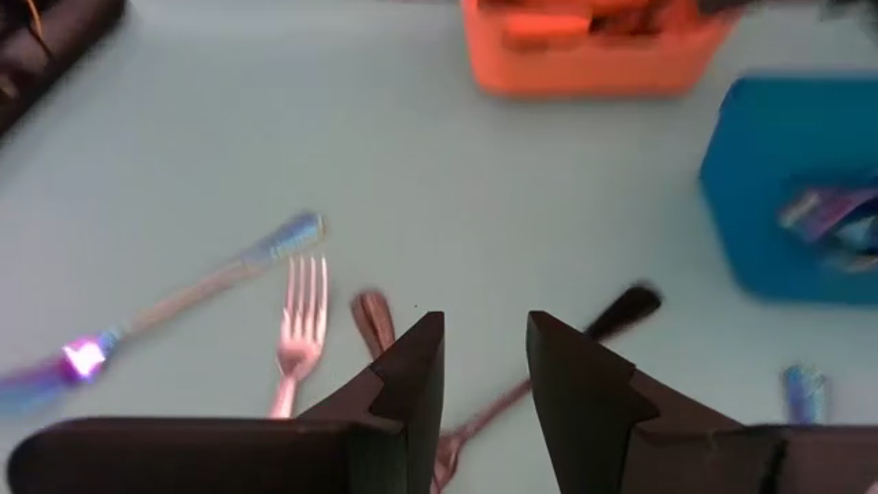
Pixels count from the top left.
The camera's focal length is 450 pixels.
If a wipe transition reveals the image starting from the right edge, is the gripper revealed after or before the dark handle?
After.

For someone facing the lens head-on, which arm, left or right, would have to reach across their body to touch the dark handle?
Right.

